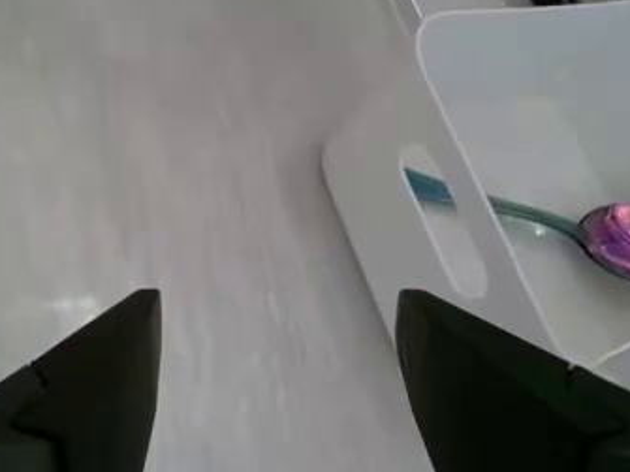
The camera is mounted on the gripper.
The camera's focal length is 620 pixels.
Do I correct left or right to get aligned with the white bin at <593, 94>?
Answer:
Going by the photo, right.
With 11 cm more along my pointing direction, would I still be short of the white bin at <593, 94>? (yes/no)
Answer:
yes
